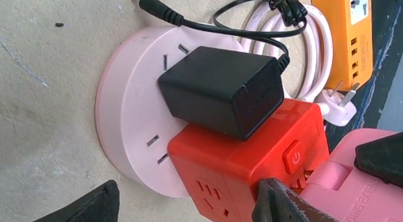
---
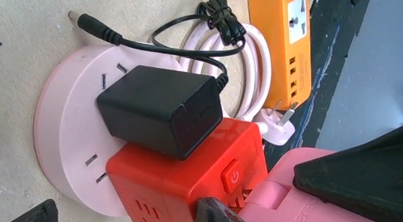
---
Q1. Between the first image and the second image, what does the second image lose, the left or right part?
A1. left

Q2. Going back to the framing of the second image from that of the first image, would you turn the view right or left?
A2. right

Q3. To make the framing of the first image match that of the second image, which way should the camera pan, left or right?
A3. right

